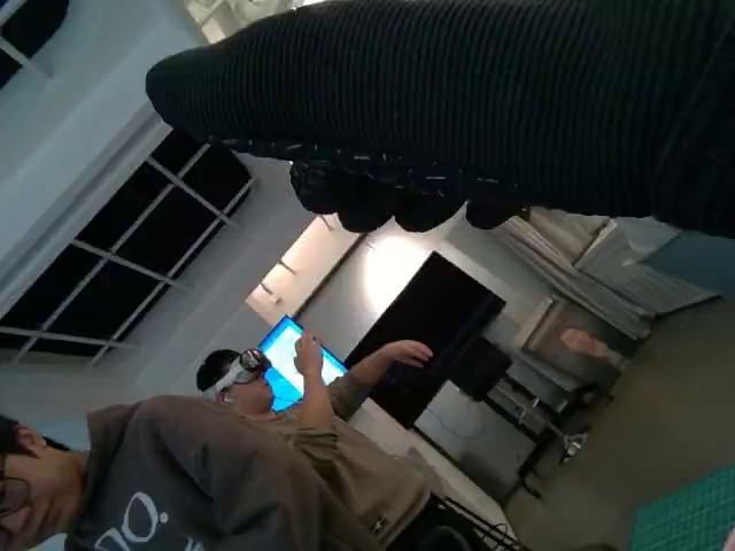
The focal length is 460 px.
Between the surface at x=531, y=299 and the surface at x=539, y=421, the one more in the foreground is the surface at x=539, y=421.
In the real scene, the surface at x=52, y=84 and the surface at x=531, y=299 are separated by thirteen feet, point to point.
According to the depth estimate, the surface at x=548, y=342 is thirteen feet from the camera.
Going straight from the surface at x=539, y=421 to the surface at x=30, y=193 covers twelve feet.
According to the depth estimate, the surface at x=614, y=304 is thirteen feet from the camera.
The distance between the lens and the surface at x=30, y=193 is six feet.
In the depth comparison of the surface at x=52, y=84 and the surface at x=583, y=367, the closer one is the surface at x=52, y=84.
